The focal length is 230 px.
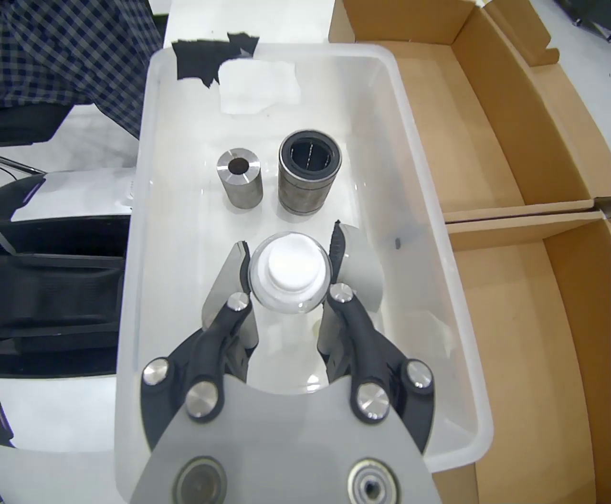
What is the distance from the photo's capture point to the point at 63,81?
15.70 inches

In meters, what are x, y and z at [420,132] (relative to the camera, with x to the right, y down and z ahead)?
(0.157, -0.141, 0.286)

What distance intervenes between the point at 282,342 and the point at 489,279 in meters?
0.231

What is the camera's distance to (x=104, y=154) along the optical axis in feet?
2.937

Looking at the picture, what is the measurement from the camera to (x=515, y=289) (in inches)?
9.32

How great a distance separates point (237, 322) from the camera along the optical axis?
0.081 m

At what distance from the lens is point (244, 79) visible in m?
0.197

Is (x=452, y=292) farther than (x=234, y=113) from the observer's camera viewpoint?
No

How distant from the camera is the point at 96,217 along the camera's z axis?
458 mm

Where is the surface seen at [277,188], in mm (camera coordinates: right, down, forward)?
(-24, -59, 253)

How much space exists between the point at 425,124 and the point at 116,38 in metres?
0.564

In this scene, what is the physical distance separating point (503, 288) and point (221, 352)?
0.299m

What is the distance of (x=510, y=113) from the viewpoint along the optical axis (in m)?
0.272

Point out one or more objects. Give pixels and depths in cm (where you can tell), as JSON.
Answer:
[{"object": "bin walls", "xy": [420, 158], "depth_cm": 15.9}, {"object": "smaller steel cylinder", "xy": [239, 178], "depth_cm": 19.7}, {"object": "black ring", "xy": [309, 172]}]

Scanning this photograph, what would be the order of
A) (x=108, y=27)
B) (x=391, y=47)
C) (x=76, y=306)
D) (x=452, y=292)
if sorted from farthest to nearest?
(x=76, y=306) > (x=108, y=27) > (x=391, y=47) > (x=452, y=292)

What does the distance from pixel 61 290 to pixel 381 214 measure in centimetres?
64.8

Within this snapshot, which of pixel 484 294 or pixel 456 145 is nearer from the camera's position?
pixel 484 294

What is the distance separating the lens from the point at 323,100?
0.744 ft
